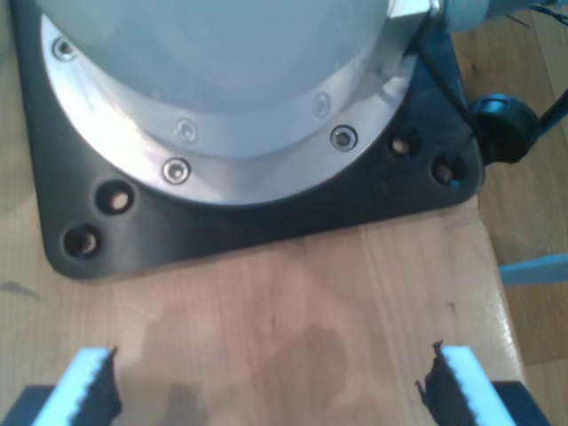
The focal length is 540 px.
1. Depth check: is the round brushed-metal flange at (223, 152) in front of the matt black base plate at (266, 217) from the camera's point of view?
Yes
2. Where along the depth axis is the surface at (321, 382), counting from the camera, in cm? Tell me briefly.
17.6 cm, roughly.
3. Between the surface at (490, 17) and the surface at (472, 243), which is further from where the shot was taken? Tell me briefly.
The surface at (472, 243), I'd say.
